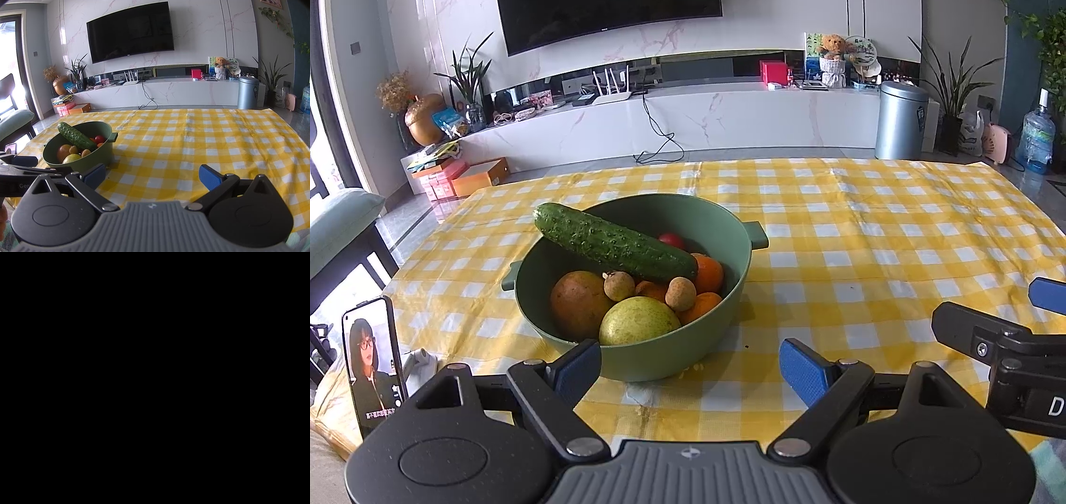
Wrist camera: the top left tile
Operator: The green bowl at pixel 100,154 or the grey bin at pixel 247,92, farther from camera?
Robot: grey bin
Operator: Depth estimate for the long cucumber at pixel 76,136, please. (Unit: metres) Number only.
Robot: 0.335
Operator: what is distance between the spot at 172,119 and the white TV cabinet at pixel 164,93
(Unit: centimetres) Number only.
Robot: 129.0
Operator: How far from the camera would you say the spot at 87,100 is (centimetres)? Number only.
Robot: 205.0
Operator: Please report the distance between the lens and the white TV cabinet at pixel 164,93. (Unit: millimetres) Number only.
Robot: 1765
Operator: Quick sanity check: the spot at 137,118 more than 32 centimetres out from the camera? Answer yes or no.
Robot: Yes
